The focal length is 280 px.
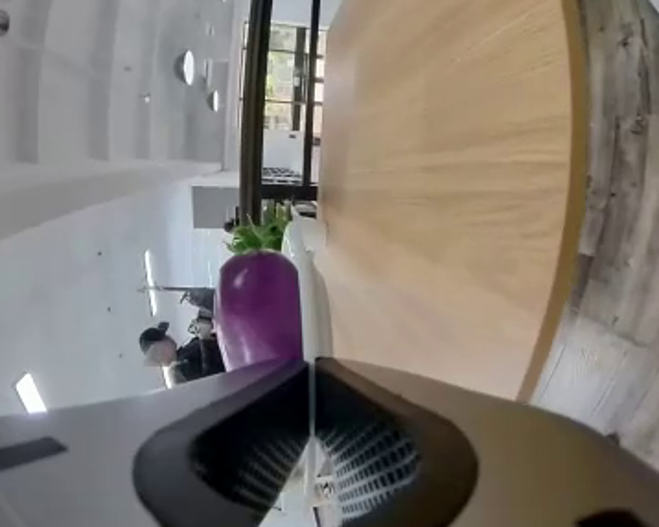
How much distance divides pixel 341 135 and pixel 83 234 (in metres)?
4.103

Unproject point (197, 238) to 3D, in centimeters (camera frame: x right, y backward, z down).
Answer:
(-249.6, -493.2, -43.0)

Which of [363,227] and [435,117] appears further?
[363,227]

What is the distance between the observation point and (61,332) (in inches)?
99.01

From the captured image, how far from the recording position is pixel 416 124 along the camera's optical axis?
0.925 ft

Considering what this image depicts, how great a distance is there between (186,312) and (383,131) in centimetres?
584.3

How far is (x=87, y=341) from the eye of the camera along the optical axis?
3.071 metres

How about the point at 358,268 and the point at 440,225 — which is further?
the point at 358,268

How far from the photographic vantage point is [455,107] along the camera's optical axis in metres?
0.220

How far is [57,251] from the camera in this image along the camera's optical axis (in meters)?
2.454

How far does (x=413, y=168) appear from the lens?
302 millimetres

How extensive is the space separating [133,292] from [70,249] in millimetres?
1966

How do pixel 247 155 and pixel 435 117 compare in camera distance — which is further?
pixel 247 155

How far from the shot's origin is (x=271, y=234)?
25.66 inches

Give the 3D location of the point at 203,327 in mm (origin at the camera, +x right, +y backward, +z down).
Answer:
(-689, -1454, 365)

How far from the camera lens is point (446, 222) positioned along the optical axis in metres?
0.253

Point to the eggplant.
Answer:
(260,306)

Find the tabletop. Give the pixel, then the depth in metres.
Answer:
(453, 122), 0.225 metres

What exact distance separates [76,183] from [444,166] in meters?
1.930
